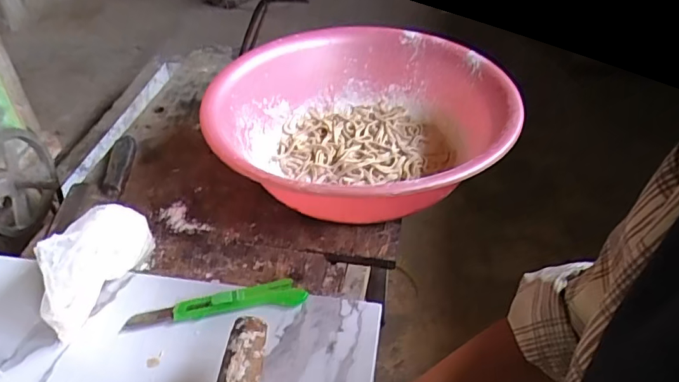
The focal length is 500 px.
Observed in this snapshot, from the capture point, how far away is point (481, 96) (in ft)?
2.35

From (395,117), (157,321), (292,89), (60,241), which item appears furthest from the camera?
(292,89)

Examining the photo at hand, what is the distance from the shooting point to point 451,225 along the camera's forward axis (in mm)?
1715

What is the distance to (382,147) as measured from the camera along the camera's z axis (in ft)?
2.42

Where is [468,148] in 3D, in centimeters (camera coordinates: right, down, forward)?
(18.9, -6.3, 72.6)

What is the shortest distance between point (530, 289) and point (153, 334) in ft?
1.22

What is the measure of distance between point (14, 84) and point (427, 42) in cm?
161.2

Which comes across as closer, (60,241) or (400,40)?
(60,241)

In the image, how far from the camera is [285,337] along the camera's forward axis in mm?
516

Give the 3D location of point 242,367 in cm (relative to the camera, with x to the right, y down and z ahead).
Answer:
(-8.3, 15.0, 42.3)

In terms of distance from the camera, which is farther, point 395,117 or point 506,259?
point 506,259

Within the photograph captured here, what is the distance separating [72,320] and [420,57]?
0.62 metres

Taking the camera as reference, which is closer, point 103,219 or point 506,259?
point 103,219

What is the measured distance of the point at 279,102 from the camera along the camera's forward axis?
79.6 cm

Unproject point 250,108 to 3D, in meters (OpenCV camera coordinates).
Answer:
(-0.134, -0.125, 0.746)

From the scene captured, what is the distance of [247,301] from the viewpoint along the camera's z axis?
53.9 cm

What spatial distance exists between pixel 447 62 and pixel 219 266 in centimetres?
47.5

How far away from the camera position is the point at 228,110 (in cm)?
71.0

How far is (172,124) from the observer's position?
849 millimetres

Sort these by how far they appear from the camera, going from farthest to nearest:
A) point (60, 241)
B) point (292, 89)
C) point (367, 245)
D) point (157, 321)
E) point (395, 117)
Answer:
point (292, 89), point (395, 117), point (367, 245), point (157, 321), point (60, 241)

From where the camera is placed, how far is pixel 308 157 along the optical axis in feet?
2.42

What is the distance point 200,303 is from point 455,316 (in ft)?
4.20

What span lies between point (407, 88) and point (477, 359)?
1.760ft
